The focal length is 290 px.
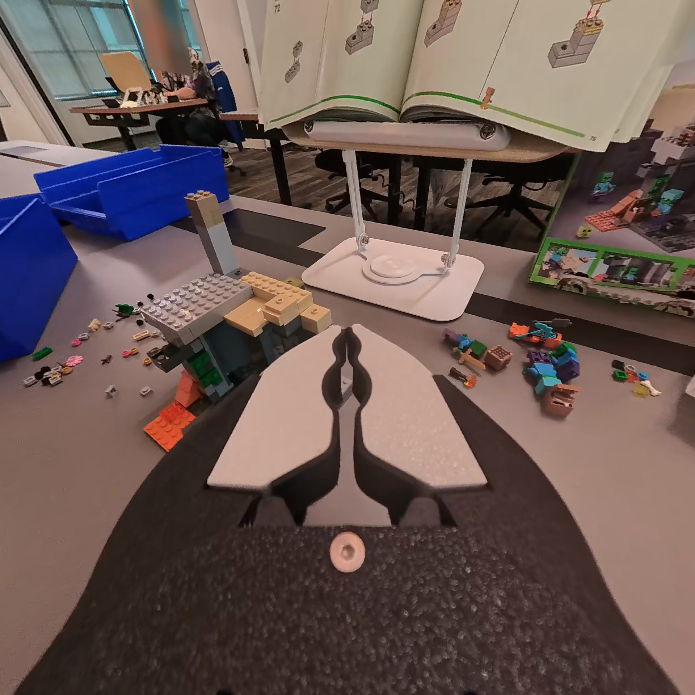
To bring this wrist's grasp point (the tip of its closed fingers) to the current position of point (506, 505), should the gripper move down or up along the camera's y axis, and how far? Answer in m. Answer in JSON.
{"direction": "down", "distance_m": 0.041}

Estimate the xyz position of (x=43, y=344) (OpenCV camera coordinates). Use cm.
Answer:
(-35.6, -0.4, 34.2)

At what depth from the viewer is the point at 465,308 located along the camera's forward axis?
34.2cm

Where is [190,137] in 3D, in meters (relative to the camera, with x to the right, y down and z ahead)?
(-1.645, -2.198, 3.050)

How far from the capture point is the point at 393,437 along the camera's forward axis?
0.245ft

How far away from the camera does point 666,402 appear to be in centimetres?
24.1

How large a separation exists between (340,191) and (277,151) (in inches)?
36.14

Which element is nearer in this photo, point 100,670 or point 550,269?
point 100,670

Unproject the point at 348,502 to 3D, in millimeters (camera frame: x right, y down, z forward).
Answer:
(1, 106, 199)

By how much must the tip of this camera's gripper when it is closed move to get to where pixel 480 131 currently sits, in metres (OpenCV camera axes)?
(0.110, -0.170, 0.097)

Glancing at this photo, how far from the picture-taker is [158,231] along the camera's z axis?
0.581 m

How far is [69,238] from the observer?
0.583 m

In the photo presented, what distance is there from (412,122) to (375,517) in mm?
333

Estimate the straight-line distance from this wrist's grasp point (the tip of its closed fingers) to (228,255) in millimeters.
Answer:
150

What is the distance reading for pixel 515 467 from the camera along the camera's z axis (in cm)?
6.8

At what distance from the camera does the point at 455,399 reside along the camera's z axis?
87 mm

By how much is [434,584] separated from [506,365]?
0.273 meters

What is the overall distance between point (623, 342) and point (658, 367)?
36mm

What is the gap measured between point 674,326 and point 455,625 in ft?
1.404

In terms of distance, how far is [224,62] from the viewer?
4.229m

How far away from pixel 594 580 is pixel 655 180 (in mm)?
385

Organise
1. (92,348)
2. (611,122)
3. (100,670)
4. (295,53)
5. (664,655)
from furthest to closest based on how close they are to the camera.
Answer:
(92,348) → (295,53) → (611,122) → (664,655) → (100,670)

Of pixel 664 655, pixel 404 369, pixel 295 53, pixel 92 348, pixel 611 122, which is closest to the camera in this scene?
pixel 404 369

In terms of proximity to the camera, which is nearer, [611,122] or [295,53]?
[611,122]

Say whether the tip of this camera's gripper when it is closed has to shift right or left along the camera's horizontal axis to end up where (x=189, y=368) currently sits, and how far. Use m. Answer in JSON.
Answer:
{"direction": "left", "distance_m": 0.125}

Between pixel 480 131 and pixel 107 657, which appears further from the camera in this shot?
pixel 480 131

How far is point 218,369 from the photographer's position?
24.9 cm
